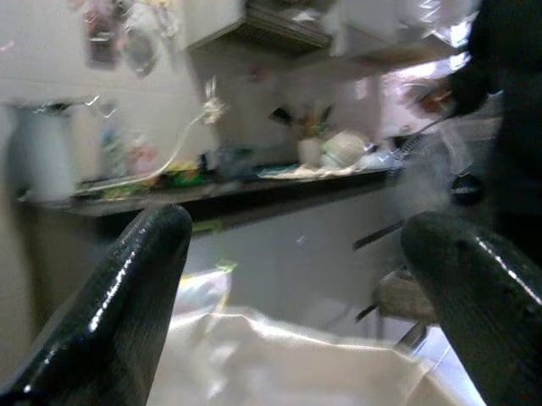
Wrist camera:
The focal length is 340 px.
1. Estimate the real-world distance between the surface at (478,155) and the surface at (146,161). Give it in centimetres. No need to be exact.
92 centimetres
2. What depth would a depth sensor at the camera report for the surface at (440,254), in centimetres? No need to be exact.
8 centimetres
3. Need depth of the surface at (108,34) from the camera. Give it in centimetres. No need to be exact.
95 centimetres
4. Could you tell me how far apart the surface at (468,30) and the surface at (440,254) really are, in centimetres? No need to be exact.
105 centimetres
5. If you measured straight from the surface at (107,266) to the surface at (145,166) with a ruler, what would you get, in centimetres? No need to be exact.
102 centimetres
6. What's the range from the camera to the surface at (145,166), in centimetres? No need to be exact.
102 centimetres
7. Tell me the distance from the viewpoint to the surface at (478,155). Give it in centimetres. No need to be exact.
88 centimetres
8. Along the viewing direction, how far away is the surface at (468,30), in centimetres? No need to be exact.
90 centimetres
